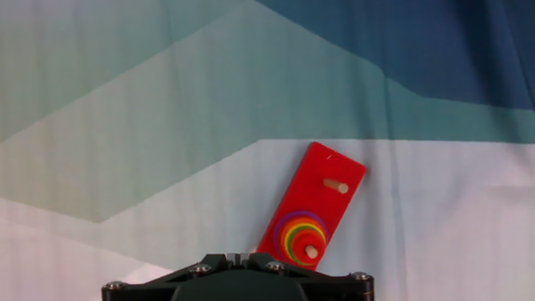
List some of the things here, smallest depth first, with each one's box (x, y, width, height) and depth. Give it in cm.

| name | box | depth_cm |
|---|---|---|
| colorful stacking ring | [274, 212, 54, 54] | 36.4 |
| red wooden peg board | [256, 143, 111, 127] | 40.2 |

